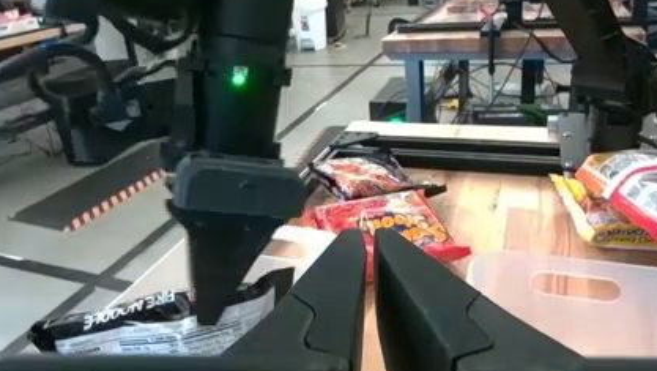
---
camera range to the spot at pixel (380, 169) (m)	0.636
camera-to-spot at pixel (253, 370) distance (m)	0.035
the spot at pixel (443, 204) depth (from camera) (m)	0.613
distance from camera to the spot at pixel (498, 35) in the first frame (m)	1.578
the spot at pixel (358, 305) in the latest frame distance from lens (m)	0.072
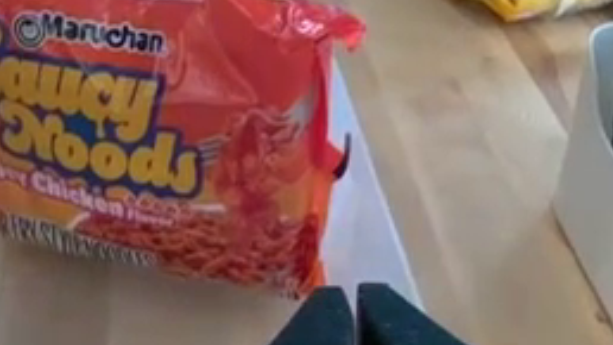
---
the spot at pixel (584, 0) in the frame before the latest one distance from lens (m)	0.463
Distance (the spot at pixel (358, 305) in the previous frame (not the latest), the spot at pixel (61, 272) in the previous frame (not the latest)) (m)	2.428
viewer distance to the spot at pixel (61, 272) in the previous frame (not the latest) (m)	2.182
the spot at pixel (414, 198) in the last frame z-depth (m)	0.347
